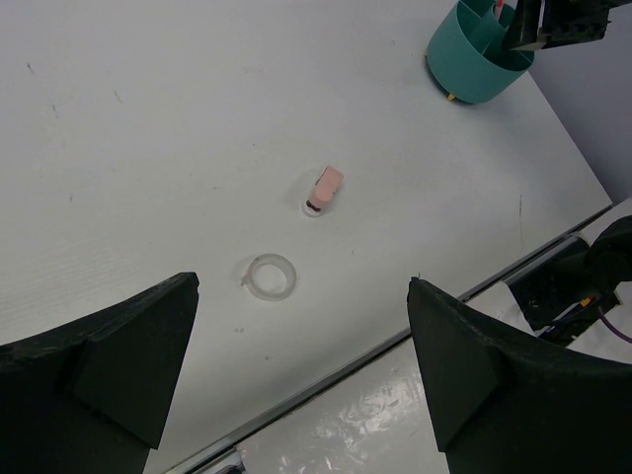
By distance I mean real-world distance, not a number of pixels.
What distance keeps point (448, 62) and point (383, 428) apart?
1.687 feet

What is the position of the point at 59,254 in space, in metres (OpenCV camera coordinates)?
(-0.240, 0.013, 0.359)

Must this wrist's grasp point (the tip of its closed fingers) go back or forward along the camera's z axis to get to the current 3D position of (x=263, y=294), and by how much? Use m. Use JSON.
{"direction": "forward", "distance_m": 0.266}

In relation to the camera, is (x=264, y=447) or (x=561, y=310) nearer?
(x=264, y=447)

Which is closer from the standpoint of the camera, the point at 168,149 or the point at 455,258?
the point at 168,149

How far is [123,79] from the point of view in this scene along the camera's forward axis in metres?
0.441

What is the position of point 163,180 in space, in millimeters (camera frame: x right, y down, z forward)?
(-165, -65, 419)

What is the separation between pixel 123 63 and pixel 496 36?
19.78 inches

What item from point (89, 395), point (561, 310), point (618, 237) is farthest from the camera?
point (561, 310)

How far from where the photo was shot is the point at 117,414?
9.2 cm

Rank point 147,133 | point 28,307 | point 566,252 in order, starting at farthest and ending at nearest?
point 566,252
point 147,133
point 28,307

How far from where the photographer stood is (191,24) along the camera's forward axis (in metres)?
0.501

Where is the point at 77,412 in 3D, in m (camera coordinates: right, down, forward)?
(-0.048, 0.034, 0.077)

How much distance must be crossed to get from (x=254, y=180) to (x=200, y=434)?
272mm

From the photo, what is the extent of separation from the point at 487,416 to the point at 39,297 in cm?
38.6

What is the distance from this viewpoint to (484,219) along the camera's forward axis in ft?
1.869

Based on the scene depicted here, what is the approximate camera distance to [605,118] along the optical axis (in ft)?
2.300

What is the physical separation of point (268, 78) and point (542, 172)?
48.3 centimetres

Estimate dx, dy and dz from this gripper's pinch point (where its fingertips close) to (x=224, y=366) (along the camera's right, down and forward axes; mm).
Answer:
(-83, 107, 229)

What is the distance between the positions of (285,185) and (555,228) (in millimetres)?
452

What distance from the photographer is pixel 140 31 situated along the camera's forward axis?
0.471 m

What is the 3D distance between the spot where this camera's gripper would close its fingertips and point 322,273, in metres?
0.300

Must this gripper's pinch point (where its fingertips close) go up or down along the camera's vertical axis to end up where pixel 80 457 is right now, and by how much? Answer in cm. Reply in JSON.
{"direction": "down", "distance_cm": 2.9}

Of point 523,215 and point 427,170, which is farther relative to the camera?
point 523,215

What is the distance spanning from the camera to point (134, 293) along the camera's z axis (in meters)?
0.372

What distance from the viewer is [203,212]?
1.386 ft

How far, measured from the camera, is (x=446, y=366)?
0.104m
